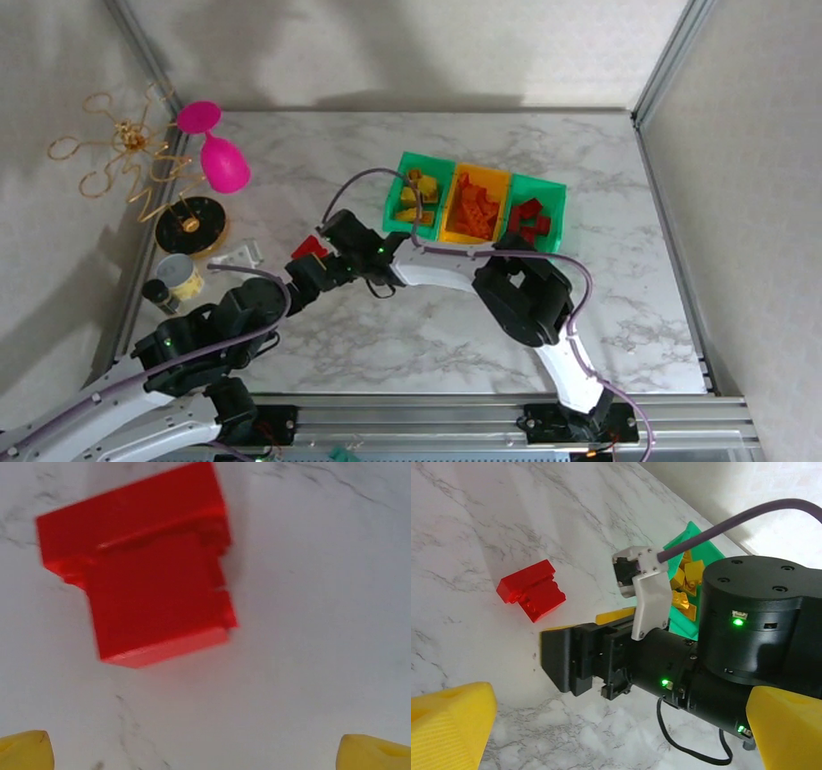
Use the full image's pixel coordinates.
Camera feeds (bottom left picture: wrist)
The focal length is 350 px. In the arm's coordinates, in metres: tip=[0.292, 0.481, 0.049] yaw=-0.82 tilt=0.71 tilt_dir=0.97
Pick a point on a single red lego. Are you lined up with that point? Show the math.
Single red lego: pixel (144, 568)
Where the gripper would land, going straight down: (212, 741)
Error right in the image ≈ -0.015 m
Error up in the image ≈ 0.053 m
Image right, in the arm's axes = (cos(yaw), sin(yaw)) = (cos(-0.82), sin(-0.82)) = (0.682, -0.731)
Image up, in the arm's axes = (-sin(yaw), cos(yaw)) = (0.731, 0.682)
Move = error right × image right + error up × image up = -0.015 × (0.682, -0.731) + 0.053 × (0.731, 0.682) = (0.029, 0.047) m
Goal = tip + move = (0.292, 0.481) + (0.029, 0.047) = (0.321, 0.528) m
Length of the move = √(0.029² + 0.047²) = 0.055 m
Lined up (within 0.02 m)? 0.055 ≥ 0.02, so no
